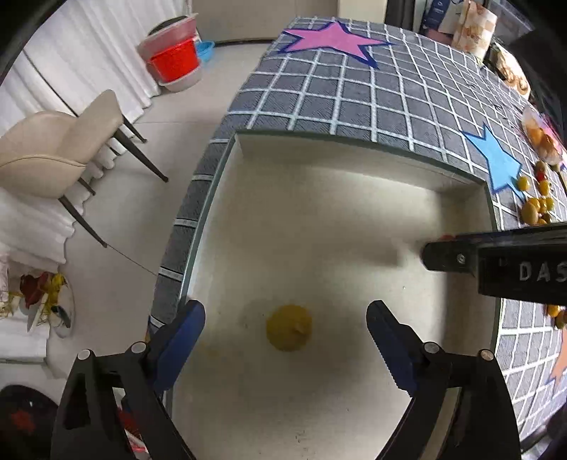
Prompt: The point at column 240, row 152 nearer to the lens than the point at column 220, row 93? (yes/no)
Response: yes

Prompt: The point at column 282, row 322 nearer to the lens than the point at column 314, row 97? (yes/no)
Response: yes

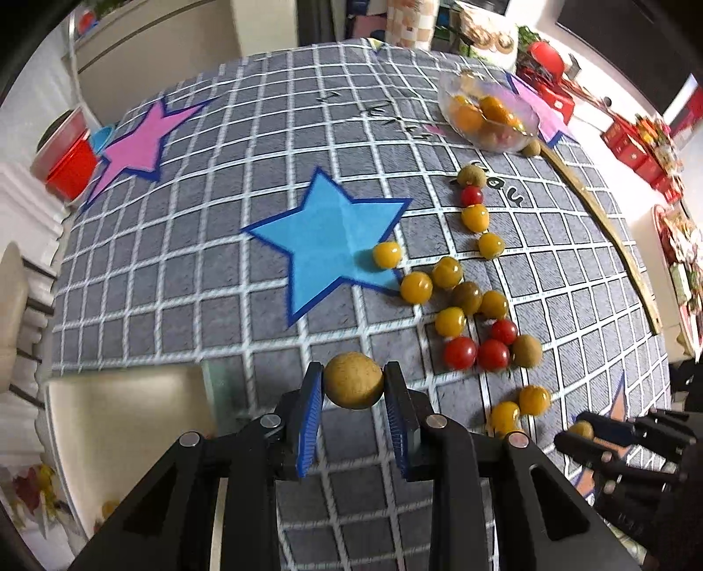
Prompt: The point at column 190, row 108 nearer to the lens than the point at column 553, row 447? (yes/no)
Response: no

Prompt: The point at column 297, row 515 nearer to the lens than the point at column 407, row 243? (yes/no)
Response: yes

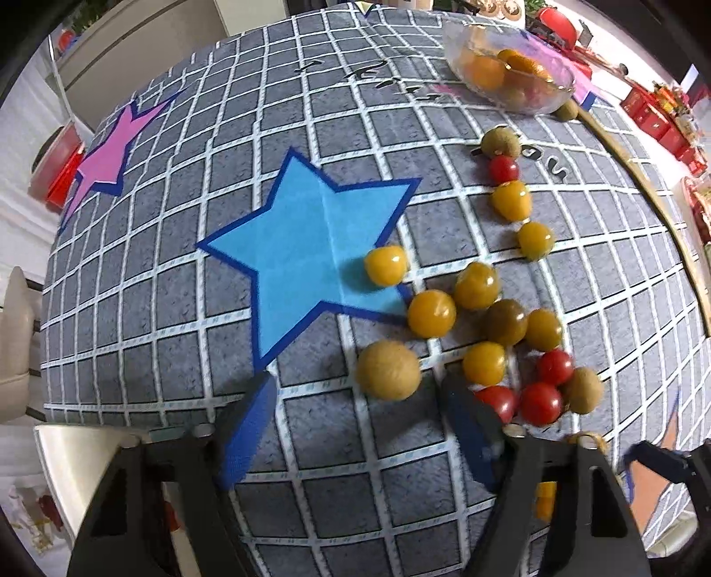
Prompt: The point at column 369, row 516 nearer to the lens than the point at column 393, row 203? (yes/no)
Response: yes

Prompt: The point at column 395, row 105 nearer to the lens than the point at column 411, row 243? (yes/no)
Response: no

